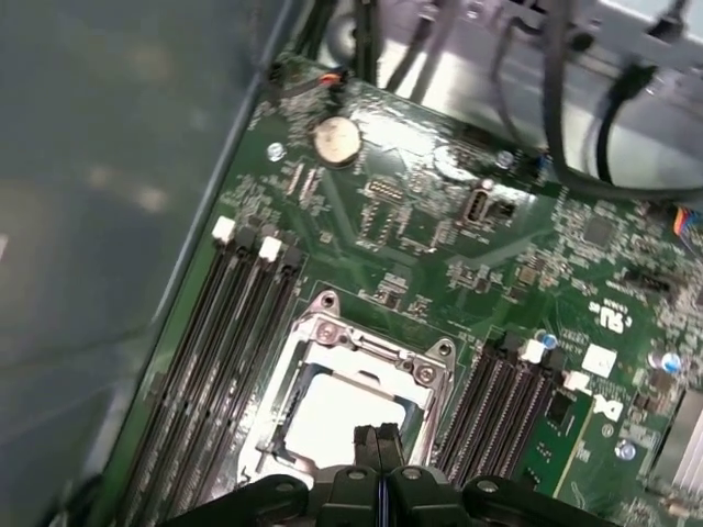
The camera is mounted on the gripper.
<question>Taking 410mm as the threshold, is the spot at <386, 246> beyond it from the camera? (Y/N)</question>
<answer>N</answer>
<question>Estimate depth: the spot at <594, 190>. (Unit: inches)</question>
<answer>7.3in</answer>
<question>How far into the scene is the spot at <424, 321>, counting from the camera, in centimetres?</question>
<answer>19.3cm</answer>
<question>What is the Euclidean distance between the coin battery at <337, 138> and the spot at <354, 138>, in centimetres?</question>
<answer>0.7cm</answer>
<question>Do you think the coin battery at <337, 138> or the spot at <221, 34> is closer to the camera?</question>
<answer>the spot at <221, 34></answer>
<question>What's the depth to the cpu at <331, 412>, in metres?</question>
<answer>0.185m</answer>
